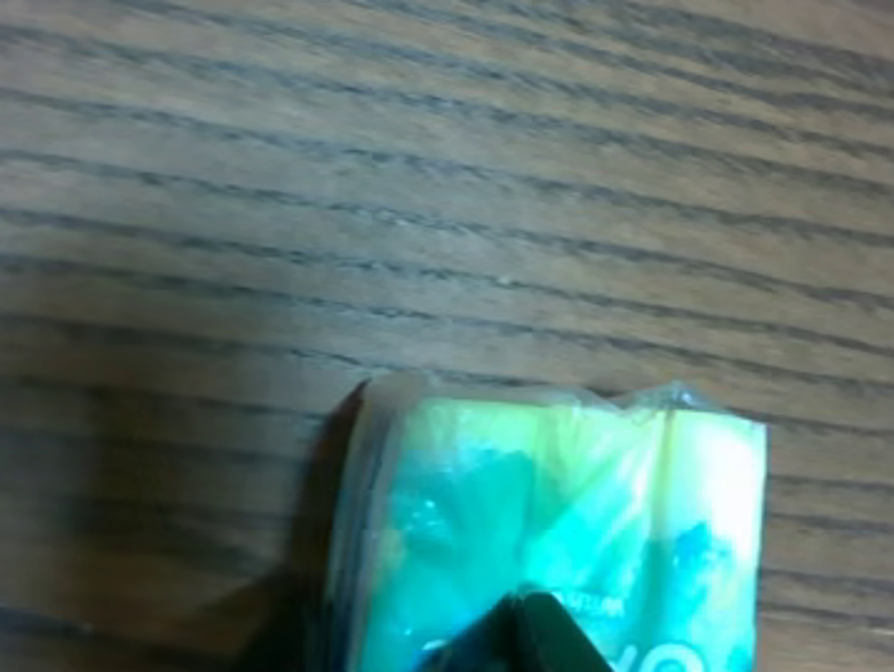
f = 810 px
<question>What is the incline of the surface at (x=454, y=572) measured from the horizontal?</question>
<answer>Approx. 6°.</answer>
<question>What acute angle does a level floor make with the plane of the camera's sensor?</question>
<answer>Approx. 17°.</answer>
